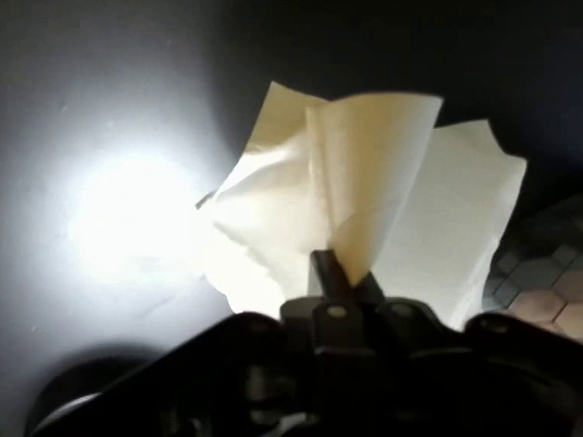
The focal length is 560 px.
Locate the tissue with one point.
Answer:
(444, 199)

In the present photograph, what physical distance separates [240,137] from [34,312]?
0.17m

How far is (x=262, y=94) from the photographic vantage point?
0.29 meters

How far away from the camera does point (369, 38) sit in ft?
0.96

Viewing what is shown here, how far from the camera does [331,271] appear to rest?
155 millimetres

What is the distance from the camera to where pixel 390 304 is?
13.5 cm

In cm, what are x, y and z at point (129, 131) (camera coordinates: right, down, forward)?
(-8.5, -4.6, 28.8)

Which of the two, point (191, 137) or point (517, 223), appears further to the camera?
point (517, 223)

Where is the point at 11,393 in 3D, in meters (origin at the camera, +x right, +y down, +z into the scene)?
(-0.185, 0.116, 0.350)

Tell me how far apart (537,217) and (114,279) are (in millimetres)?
261

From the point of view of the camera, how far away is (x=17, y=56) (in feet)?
0.85

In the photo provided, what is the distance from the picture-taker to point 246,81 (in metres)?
0.29

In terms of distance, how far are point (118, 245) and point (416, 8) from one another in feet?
0.67

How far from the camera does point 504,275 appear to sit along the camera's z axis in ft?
1.10

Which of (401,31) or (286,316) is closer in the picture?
(286,316)

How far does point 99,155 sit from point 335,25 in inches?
5.47

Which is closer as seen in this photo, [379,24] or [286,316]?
[286,316]

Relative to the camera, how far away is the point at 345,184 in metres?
0.17
